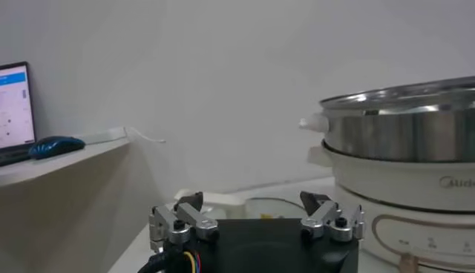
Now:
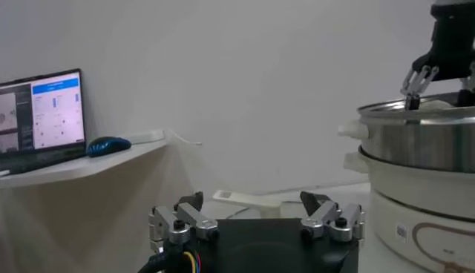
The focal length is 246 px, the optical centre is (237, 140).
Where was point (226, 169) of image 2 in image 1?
[194, 167]
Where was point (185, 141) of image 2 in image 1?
[149, 139]
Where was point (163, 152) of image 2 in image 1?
[126, 150]
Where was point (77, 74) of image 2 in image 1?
[24, 68]
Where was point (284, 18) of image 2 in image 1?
[249, 10]
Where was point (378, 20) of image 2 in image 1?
[342, 13]
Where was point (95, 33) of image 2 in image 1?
[42, 21]
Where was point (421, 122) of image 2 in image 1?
[380, 112]
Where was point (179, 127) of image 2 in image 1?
[142, 124]
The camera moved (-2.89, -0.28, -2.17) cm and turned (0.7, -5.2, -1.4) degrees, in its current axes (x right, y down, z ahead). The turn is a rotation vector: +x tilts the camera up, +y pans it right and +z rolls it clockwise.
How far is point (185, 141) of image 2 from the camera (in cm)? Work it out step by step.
Match in image 1: (149, 139)
Lens distortion: small
Corrected for the turn = (149, 139) rotated by (-0.7, 5.2, 1.4) degrees = (173, 140)
Disparity in x = 173 - 185 = -12 px
Pixels from centre = 173 - 237 = -64 px
Depth = (focal length · move right - pixels from centre · move ahead) / disparity = (246 · (-2.89) - (-64) · (-2.17)) / (-12) = (-710.94 - 138.88) / (-12) = -849.82 / (-12) = 70.8 cm
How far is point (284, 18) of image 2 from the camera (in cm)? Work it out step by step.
Match in image 1: (249, 10)
Lens distortion: small
Corrected for the turn = (249, 10) rotated by (-0.7, 5.2, 1.4) degrees = (275, 13)
Disparity in x = 275 - 284 = -9 px, too small to triangulate
Depth ≈ 64.1 cm
